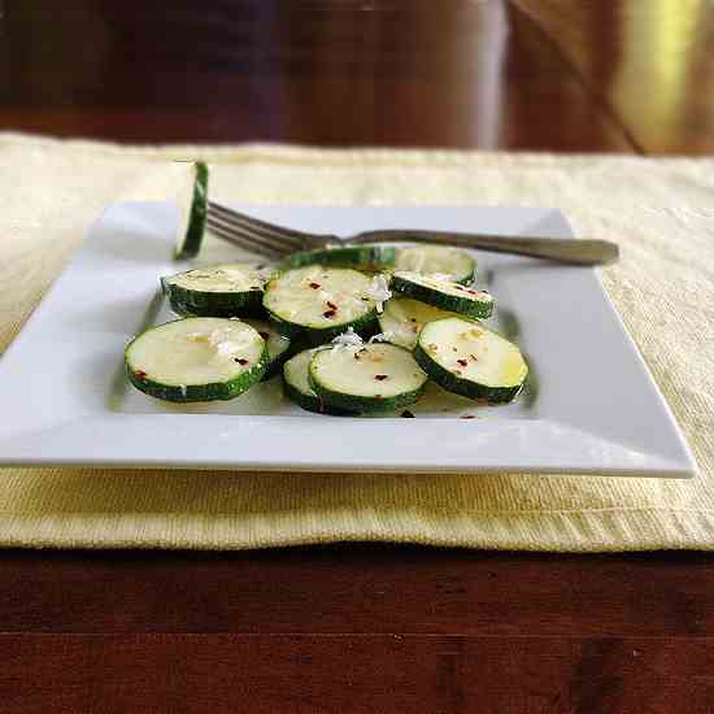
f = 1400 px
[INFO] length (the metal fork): 18 centimeters
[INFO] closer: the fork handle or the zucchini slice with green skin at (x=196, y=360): the zucchini slice with green skin
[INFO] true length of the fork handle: 11 centimeters
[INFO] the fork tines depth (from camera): 60 centimeters
